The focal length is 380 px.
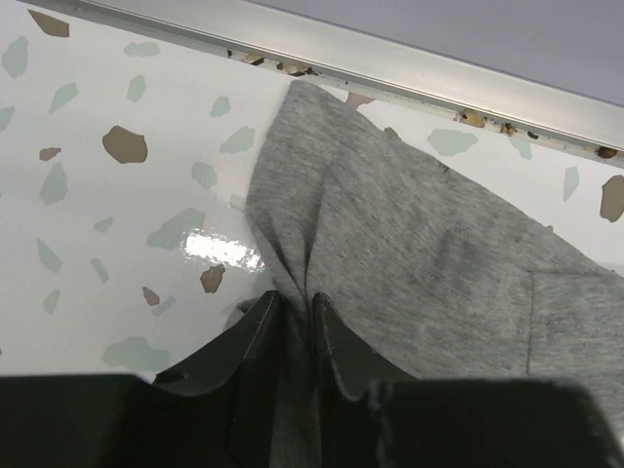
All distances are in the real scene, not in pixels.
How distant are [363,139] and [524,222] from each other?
7.4 centimetres

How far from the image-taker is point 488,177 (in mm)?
160

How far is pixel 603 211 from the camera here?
0.531 ft

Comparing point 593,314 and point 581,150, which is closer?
point 593,314

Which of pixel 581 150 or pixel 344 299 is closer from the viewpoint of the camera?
pixel 344 299

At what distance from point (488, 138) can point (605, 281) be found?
0.245 ft

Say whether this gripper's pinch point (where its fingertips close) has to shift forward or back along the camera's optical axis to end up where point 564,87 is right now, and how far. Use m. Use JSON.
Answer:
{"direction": "forward", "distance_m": 0.023}

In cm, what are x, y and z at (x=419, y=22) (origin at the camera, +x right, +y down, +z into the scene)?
(4.6, -9.7, 17.0)

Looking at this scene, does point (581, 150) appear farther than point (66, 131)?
Yes

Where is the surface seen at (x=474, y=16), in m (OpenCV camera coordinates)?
(0.071, -0.101, 0.172)

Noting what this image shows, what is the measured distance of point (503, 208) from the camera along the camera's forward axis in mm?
154

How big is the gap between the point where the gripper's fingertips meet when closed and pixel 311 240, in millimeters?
24

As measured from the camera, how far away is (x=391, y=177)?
0.15 meters

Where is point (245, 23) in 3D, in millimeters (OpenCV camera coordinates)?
(-32, -93, 165)

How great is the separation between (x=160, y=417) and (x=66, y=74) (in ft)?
0.55

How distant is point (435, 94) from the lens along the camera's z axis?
169mm

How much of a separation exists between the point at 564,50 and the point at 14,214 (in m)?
0.25

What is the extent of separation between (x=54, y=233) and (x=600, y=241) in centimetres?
22.7

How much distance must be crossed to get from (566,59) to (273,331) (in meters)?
0.18

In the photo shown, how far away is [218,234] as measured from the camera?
6.05 inches

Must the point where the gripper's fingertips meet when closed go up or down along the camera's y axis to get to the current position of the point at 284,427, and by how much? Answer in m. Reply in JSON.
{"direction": "down", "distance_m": 0.045}

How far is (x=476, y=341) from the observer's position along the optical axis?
14.9 centimetres

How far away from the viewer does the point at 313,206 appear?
5.89 inches

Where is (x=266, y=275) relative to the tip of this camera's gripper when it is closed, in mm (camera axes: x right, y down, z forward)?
(-13, -9, 6)

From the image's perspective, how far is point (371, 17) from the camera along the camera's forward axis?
16.9cm
